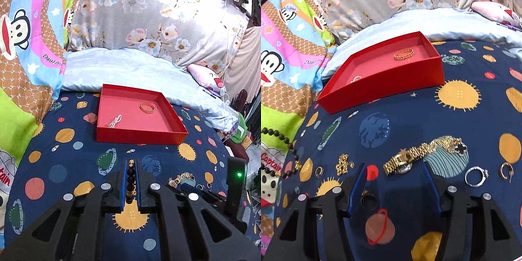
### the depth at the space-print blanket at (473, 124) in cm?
about 12.3 cm

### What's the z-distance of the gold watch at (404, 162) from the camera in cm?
about 12.2 cm

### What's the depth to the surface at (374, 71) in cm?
about 29.6 cm

